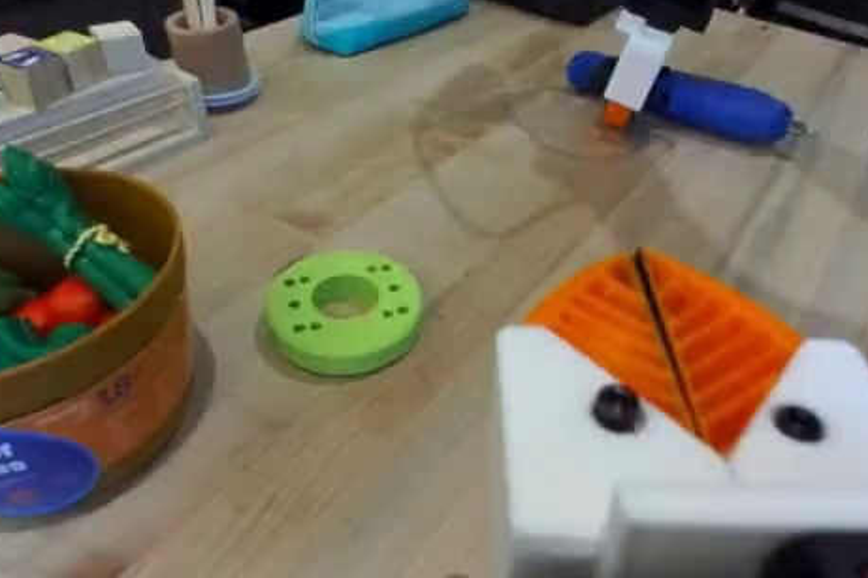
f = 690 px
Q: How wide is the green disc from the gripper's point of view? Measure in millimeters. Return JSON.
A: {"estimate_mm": 85}
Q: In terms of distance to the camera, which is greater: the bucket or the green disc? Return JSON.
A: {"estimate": "green disc"}
